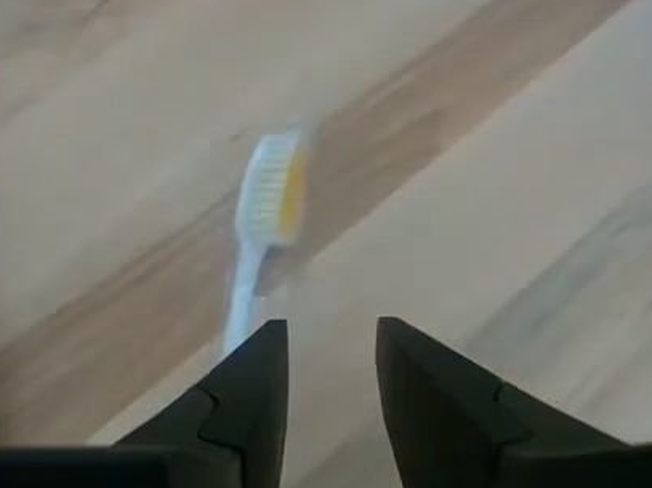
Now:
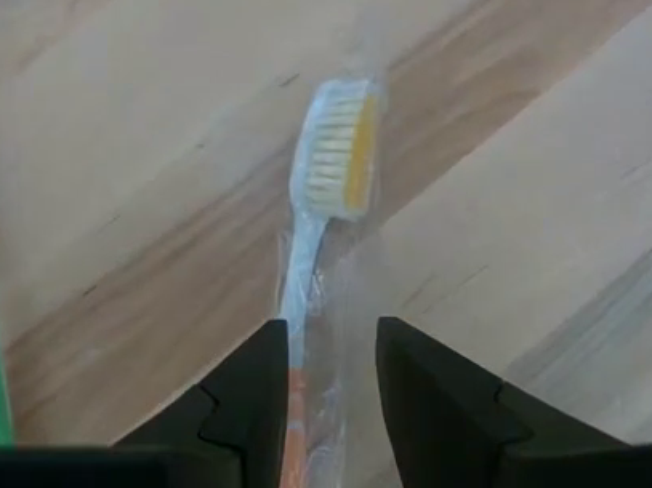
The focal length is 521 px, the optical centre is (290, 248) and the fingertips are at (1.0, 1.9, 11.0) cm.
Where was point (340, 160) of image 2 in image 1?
[275, 198]
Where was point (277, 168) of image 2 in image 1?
[225, 209]
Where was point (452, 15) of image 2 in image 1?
[374, 84]
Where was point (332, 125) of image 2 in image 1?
[269, 169]
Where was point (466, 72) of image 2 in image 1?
[384, 131]
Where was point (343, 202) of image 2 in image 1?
[278, 232]
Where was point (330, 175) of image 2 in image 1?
[268, 209]
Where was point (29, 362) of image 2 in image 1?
[5, 373]
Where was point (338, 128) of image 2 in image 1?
[274, 172]
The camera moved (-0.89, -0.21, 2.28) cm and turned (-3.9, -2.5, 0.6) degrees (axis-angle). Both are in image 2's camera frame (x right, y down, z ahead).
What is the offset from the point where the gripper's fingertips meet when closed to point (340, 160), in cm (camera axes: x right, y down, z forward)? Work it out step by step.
Same point in image 1: (275, 198)
Lens distortion: small
Without the rotation = (275, 198) rotated by (3.9, 2.5, -0.6) degrees = (297, 162)
Parallax in x = 297 - 340 = -43 px
Pixels from centre = 297 - 290 = 7 px
Depth = (focal length · move right - pixels from centre · move ahead) / parallax = (521 · (-0.89) - 7 · 2.28) / (-43) = (-463.69 - 15.96) / (-43) = -479.65 / (-43) = 11.2 cm
Right of the camera = (x - centre x) · depth / focal length = (340 - 290) · 11.2 / 521 = 1.1 cm
Down from the camera = (y - centre y) · depth / focal length = (160 - 248) · 11.2 / 521 = -1.9 cm
Offset = (right, down, depth) - fingertips = (1.1, -1.9, 11.2) - (1.0, 1.9, 11.0) = (0.1, -3.8, 0.2) cm
Between the fingers? no
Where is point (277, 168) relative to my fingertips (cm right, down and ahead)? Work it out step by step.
Same point in image 1: (225, 209)
Lens distortion: small
Without the rotation = (225, 209) rotated by (3.9, 2.5, -0.6) degrees = (247, 174)
Parallax in x = 247 - 277 = -30 px
Pixels from centre = 247 - 290 = -43 px
Depth = (focal length · move right - pixels from centre · move ahead) / parallax = (521 · (-0.89) - (-43) · 2.28) / (-30) = (-463.69 - (-98.04)) / (-30) = -365.65 / (-30) = 12.2 cm
Right of the camera = (x - centre x) · depth / focal length = (277 - 290) · 12.2 / 521 = -0.3 cm
Down from the camera = (y - centre y) · depth / focal length = (168 - 248) · 12.2 / 521 = -1.9 cm
Offset = (right, down, depth) - fingertips = (-0.3, -1.9, 12.2) - (1.0, 1.9, 11.0) = (-1.3, -3.8, 1.2) cm
Between the fingers? no
